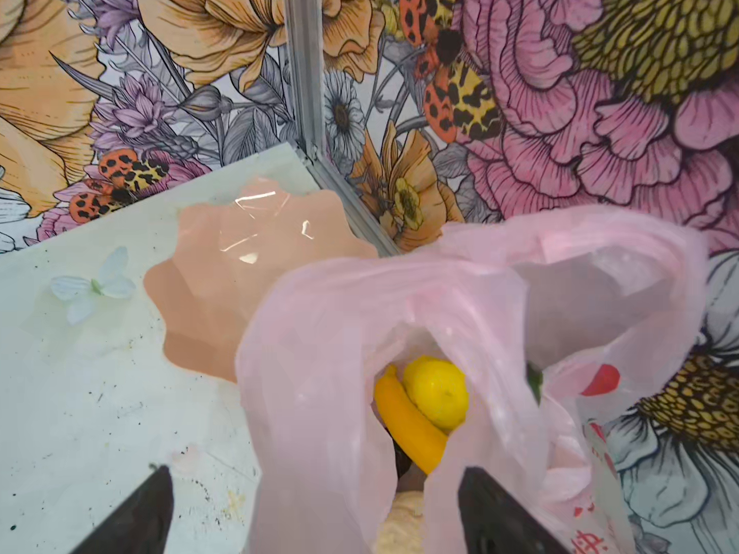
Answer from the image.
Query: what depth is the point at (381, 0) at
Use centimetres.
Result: Approximately 34.8 centimetres
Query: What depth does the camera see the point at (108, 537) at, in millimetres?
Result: Approximately 59 millimetres
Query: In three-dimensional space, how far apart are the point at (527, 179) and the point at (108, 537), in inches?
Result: Approximately 12.5 inches
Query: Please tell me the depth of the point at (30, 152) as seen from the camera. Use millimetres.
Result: Approximately 365 millimetres
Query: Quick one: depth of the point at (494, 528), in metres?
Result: Approximately 0.078 metres
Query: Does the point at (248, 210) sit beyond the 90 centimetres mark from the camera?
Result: No
